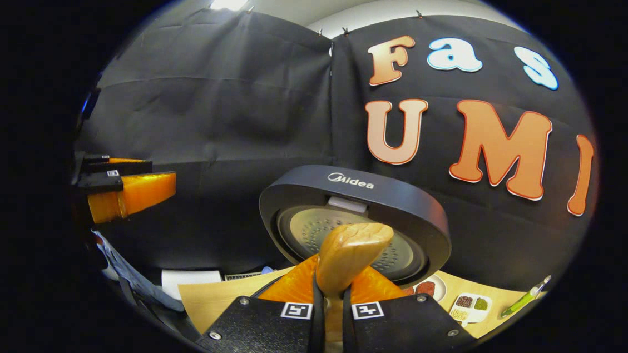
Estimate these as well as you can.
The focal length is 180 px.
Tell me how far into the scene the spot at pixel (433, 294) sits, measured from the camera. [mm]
Depth: 317 mm.
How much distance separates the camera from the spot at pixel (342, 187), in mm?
Depth: 116 mm.
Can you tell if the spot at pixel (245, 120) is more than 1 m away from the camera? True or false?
False.
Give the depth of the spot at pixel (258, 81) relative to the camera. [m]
Roughly 0.816 m from the viewpoint.
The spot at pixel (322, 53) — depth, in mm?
That's 987 mm.
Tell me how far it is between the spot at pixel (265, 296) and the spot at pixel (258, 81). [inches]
40.7 in or so.
